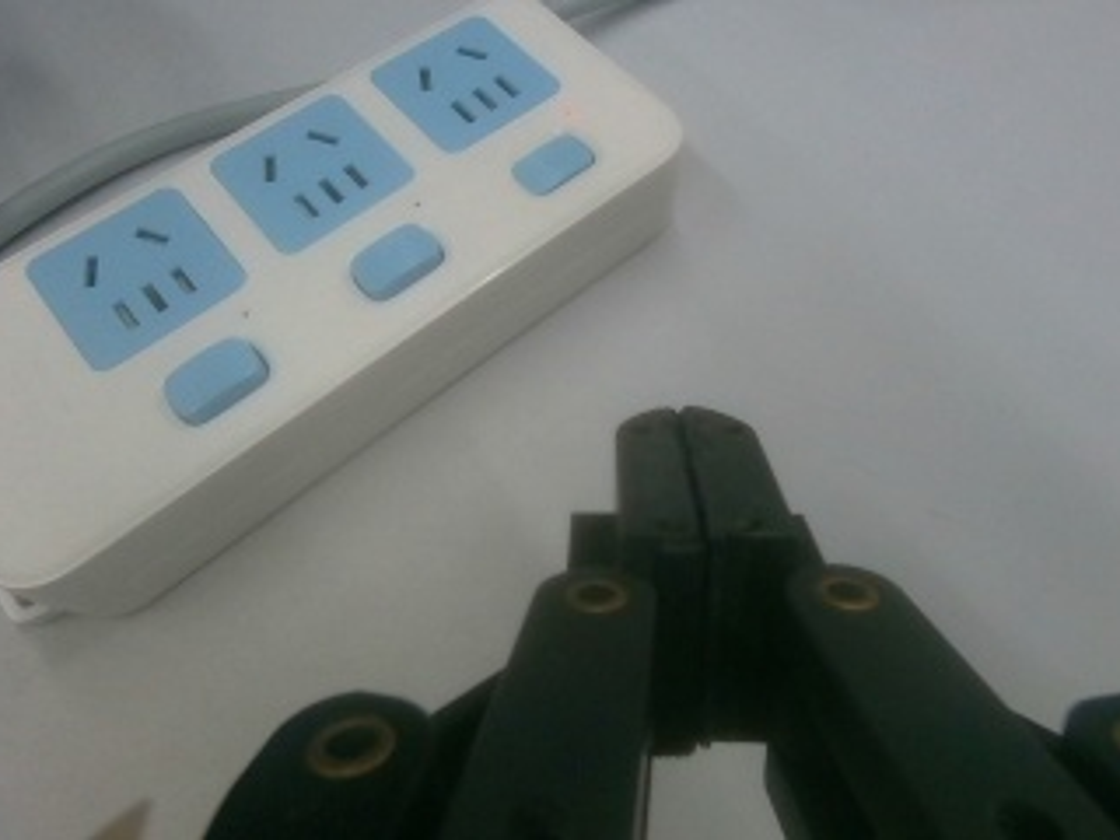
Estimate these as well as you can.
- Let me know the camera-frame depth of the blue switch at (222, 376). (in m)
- 0.143 m
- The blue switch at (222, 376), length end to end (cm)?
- 1.8 cm
